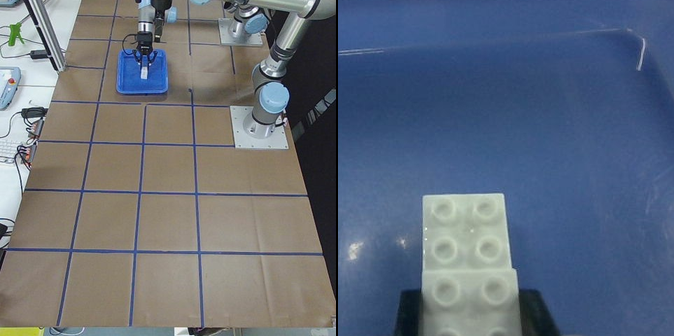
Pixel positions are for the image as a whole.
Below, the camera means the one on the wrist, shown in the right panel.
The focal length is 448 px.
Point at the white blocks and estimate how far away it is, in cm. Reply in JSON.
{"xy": [471, 296], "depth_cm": 14.5}
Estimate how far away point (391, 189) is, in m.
0.200
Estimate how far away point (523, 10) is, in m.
0.239
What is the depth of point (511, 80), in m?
0.233
